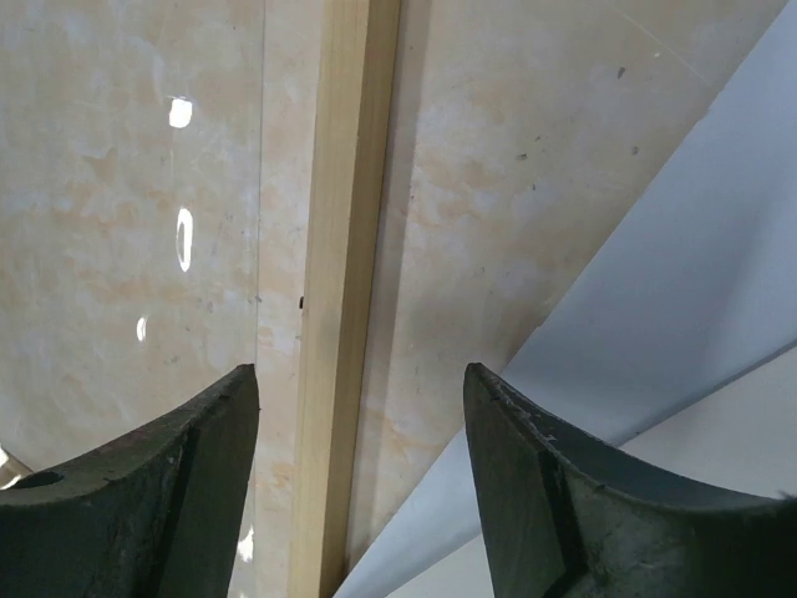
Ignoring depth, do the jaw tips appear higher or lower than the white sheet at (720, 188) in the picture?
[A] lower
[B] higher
[A] lower
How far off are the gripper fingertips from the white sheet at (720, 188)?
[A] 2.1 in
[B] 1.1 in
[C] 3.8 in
[C] 3.8 in
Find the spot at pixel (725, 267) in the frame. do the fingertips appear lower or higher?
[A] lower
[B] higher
[A] lower
